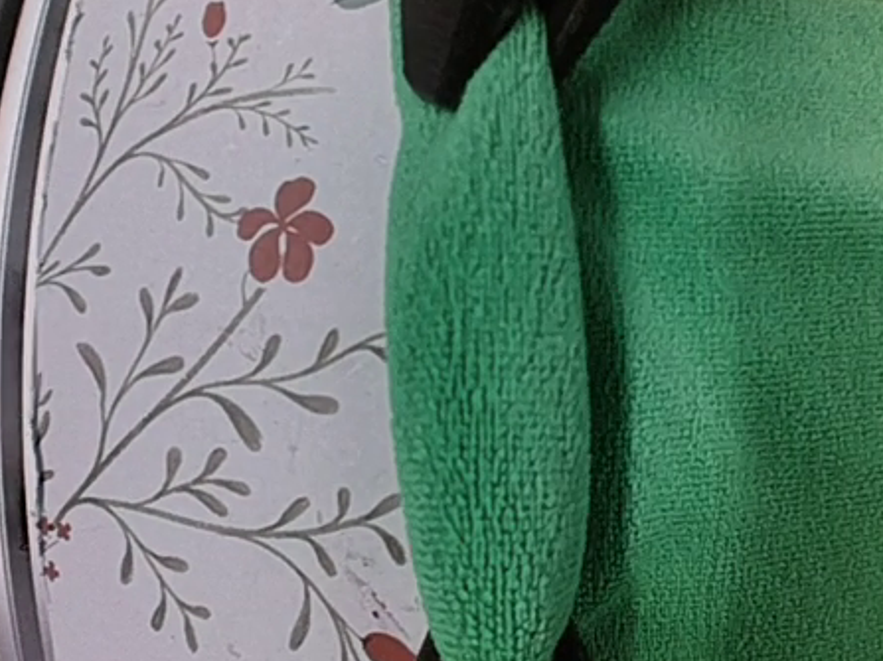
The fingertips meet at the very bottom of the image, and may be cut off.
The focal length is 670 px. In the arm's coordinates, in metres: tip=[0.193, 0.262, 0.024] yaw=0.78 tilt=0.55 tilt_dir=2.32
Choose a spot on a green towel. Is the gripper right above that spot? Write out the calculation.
Green towel: at (757, 300)
Spot straight below the gripper: (501, 594)
Gap right in the picture ≈ 0.042 m
Gap up in the picture ≈ 0.050 m
Picture right, in the arm's axes = (cos(yaw), sin(yaw)) = (cos(0.78), sin(0.78)) = (0.711, 0.703)
Picture up, in the arm's axes = (-sin(yaw), cos(yaw)) = (-0.703, 0.711)
Move = gap right · picture right + gap up · picture up = 0.042 · (0.711, 0.703) + 0.050 · (-0.703, 0.711) = (-0.005, 0.065) m
New position = tip + move = (0.193, 0.262) + (-0.005, 0.065) = (0.188, 0.327) m
Length of the move = √((-0.005)² + 0.065²) = 0.065 m
Lined up (within 0.02 m)? 0.065 ≥ 0.02, so no
